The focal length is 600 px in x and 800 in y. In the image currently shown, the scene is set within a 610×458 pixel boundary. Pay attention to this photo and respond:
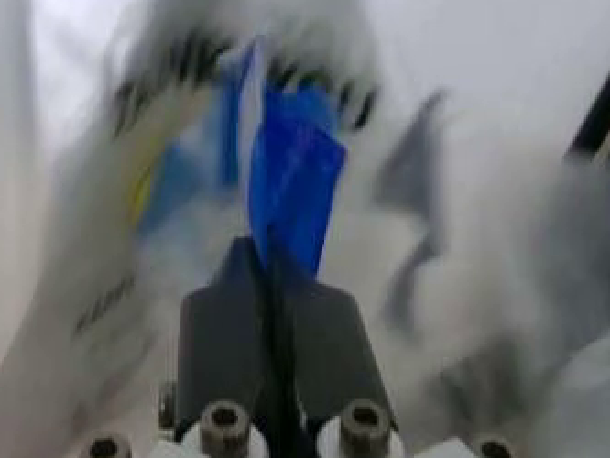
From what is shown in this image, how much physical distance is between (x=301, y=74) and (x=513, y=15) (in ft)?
0.864

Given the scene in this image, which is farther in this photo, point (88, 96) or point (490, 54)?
point (490, 54)

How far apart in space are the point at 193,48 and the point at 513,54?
0.356 metres

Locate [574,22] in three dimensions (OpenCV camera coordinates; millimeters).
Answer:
(264, -153, 657)

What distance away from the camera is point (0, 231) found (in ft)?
1.366

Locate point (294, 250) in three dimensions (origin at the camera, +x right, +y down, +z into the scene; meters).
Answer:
(-0.003, 0.004, 0.141)

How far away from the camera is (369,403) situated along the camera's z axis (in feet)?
0.304

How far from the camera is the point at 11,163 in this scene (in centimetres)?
39.7

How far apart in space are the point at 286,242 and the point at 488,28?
505mm

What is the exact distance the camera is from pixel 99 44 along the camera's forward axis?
1.041 feet

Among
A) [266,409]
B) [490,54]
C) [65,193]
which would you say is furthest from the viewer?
[490,54]

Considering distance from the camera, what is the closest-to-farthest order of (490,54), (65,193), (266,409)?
(266,409) → (65,193) → (490,54)

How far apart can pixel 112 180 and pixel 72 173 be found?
0.154 feet

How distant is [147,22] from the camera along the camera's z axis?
0.335 metres

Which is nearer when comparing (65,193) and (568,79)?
(65,193)

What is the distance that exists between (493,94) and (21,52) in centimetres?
46.2

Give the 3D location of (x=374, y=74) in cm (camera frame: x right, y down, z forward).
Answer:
(4.8, -8.3, 44.9)

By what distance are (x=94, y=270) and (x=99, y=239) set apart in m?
0.020

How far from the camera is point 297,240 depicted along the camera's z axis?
0.470 feet

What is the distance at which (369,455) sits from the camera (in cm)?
8.7

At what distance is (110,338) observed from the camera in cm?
44.4

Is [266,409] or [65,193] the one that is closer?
[266,409]

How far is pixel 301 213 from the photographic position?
0.145 meters
